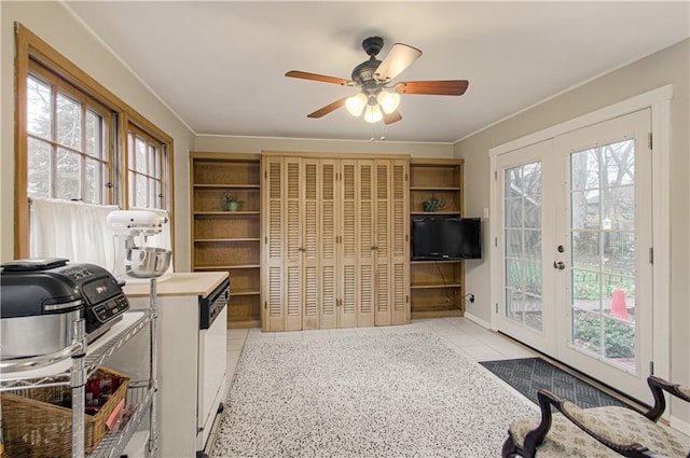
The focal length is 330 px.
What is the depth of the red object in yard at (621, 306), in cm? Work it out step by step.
Endpoints: (620, 289), (620, 319)
Actual span ≈ 23.4 cm
Apparent span = 319 − 289 = 30 px
Depth = focal length × actual span / apparent span = 330 × 23.4 / 30 = 257.4 cm
